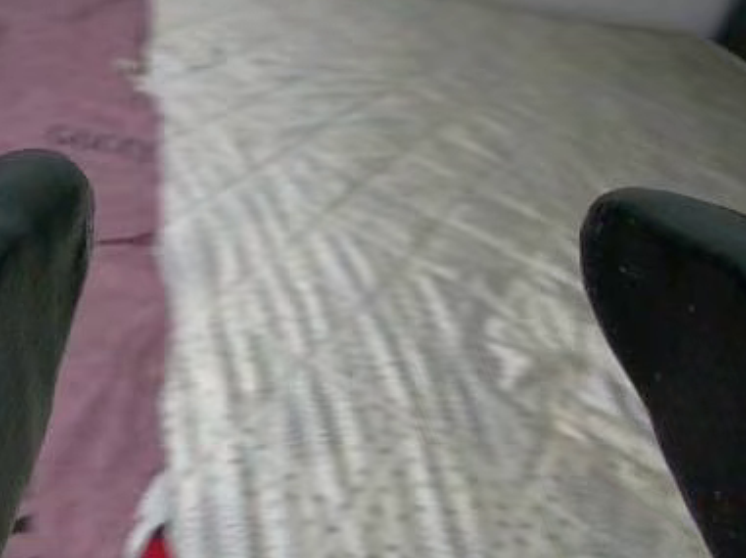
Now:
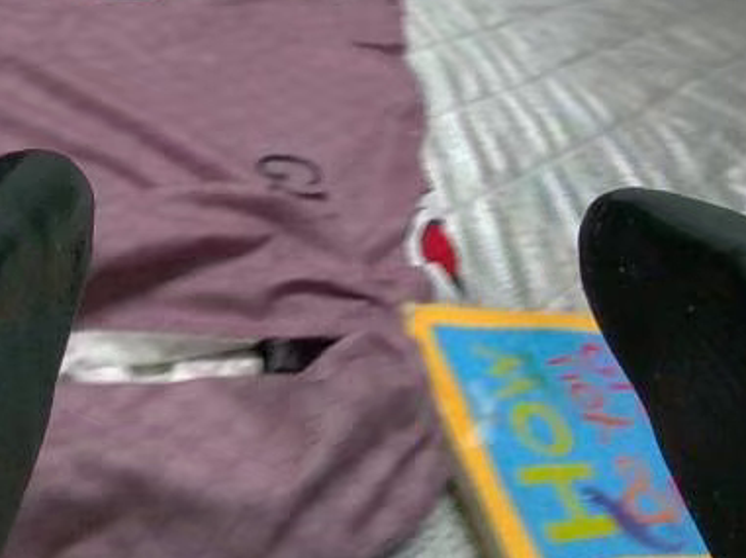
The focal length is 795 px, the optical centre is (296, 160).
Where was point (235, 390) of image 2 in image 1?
out of view
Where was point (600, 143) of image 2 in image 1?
[360, 323]
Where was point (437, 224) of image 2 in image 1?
[161, 532]
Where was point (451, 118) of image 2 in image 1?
[202, 322]
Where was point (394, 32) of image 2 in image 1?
[146, 208]
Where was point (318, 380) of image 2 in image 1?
out of view
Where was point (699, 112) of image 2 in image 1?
[464, 249]
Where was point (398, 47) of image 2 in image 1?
[147, 236]
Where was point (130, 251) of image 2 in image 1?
out of view
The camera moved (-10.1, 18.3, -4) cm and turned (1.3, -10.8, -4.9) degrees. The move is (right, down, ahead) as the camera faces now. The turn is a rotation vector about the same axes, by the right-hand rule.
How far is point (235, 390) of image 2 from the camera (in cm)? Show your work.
In image 1: out of view, so can't triangulate
Estimated depth ≈ 32.3 cm
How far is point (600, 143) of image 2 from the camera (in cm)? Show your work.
In image 1: (360, 323)
Lens distortion: small
With the camera's turn undone = (360, 323) rotated by (-1.3, 10.8, 4.9) degrees = (500, 359)
Disparity in y = 359 - 143 = 216 px
Pixels from centre = 359 - 160 = 199 px
Depth = (focal length * move down - pixels from centre * move ahead) / disparity = (795 * 18.3 - 199 * (-4)) / 216 = (14548.5 - (-796)) / 216 = 15344.5 / 216 = 71.0 cm
